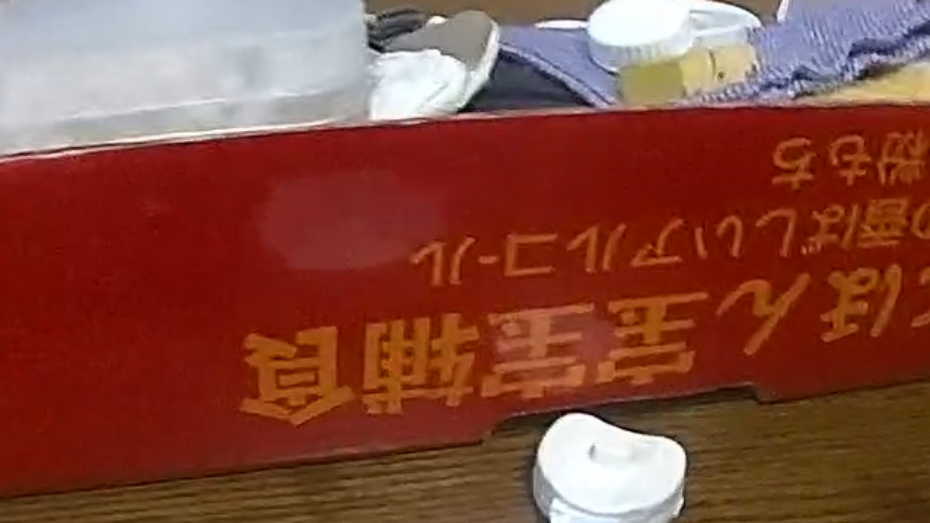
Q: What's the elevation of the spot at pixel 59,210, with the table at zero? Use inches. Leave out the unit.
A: 2.5
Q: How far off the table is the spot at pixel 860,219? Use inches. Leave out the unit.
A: 1.9
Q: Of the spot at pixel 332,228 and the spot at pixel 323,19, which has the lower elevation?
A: spot at pixel 332,228
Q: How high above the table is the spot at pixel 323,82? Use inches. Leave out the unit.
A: 3.0
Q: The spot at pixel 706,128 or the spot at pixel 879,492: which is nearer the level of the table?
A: spot at pixel 879,492
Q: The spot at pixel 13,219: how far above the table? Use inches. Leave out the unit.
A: 2.4
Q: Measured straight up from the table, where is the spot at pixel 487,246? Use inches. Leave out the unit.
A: 1.9
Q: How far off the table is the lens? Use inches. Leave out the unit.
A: 5.5
